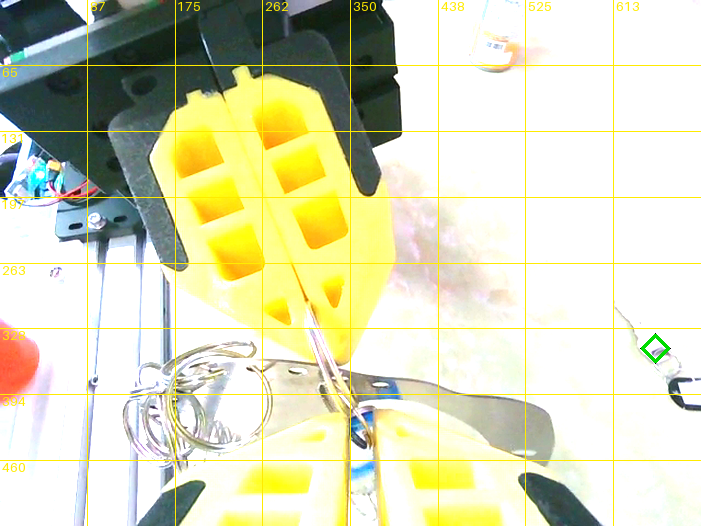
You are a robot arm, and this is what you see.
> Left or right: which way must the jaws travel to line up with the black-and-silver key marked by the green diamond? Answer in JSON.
{"estimate": "right"}
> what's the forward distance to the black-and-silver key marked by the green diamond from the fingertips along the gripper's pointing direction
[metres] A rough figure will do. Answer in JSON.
{"estimate_m": 0.18}
